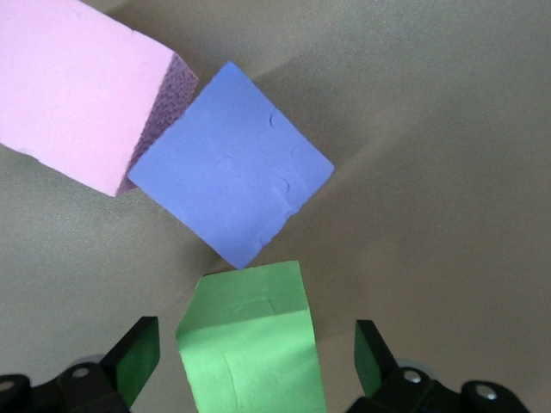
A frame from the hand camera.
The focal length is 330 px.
Which object has the greater depth, the green foam cube seen at <251, 340> or the spot at <416, 359>? Answer in a sentence.
Looking at the green foam cube seen at <251, 340> and the spot at <416, 359>, the one further back is the spot at <416, 359>.
Which object has the greater depth, the spot at <374, 64> or the spot at <128, 41>? Answer in a sentence.
Looking at the spot at <374, 64> and the spot at <128, 41>, the one further back is the spot at <374, 64>.
I'd like the distance from the camera to the spot at <144, 222>. Round it. Answer in a sentence.
The depth of the spot at <144, 222> is 19 cm.
Looking at this photo, what's the depth of the spot at <272, 29>? Round it. Answer in a sentence.
Seen from the camera, the spot at <272, 29> lies at a depth of 17 cm.
Looking at this photo, what's the depth of the spot at <39, 322>? Round it. Answer in a sentence.
In this image, the depth of the spot at <39, 322> is roughly 20 cm.
What depth does the camera see the spot at <181, 247> at? Round it. Answer in a sentence.
Looking through the camera, the spot at <181, 247> is about 20 cm away.
